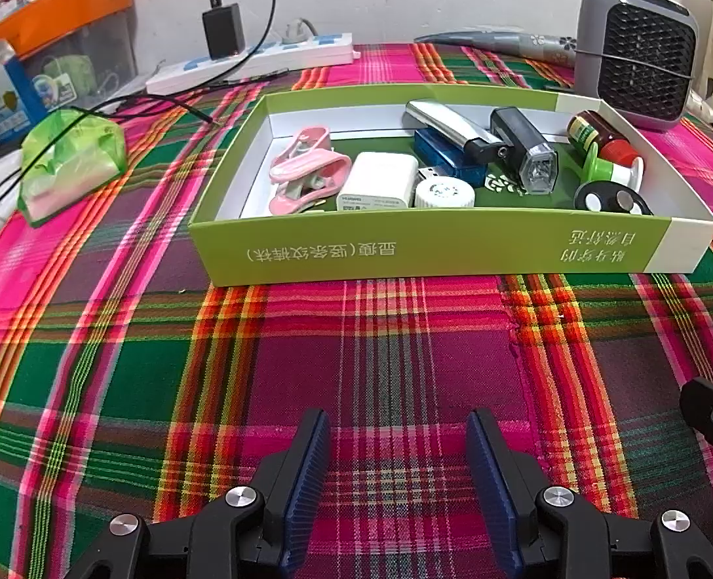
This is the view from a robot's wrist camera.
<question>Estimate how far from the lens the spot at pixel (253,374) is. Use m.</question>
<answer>Approx. 0.141 m</answer>
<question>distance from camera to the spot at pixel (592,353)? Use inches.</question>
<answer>Approx. 5.2 in</answer>
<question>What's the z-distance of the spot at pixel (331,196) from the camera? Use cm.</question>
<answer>Approx. 20.8 cm</answer>
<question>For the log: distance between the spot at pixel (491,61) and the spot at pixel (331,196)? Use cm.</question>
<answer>Approx. 34.2 cm</answer>
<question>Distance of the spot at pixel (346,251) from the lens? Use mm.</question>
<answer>Approx. 154 mm</answer>
